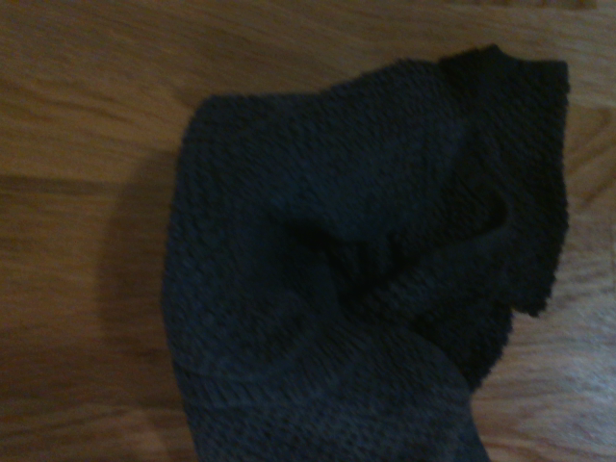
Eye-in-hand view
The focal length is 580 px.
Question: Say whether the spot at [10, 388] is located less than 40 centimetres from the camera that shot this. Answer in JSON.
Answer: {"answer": true}

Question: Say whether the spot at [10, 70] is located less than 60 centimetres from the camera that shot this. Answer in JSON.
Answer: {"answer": true}

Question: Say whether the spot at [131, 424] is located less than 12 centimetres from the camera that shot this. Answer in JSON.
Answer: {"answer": false}

